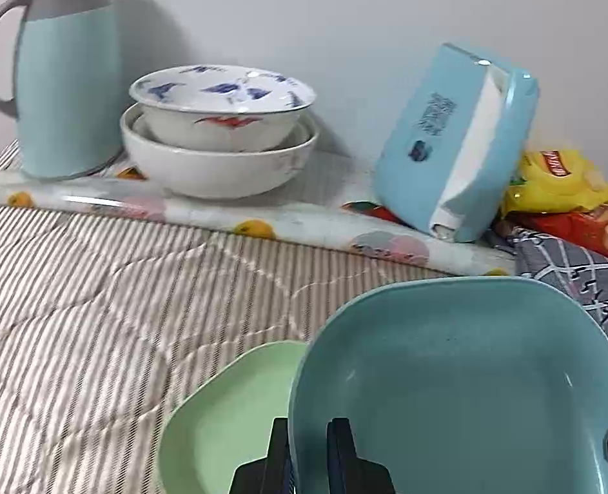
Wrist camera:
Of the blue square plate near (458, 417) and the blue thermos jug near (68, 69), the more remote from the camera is the blue thermos jug.
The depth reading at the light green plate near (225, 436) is 22.0 centimeters.
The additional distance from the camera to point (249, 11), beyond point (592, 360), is 26.7 centimeters.
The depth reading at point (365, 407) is 13.6 centimeters.
